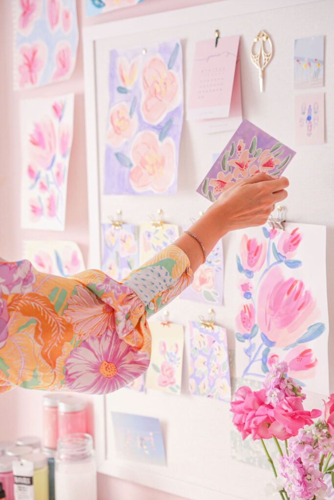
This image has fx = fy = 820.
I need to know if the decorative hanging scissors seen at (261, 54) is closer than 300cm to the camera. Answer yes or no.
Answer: Yes.
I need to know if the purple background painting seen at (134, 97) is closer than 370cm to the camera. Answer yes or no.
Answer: Yes.
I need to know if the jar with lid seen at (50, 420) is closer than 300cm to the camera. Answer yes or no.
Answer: Yes.
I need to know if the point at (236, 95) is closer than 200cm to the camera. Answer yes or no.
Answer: Yes.
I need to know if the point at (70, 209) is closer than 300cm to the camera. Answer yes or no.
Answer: Yes.
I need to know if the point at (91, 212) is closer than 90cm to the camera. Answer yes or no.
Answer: No.
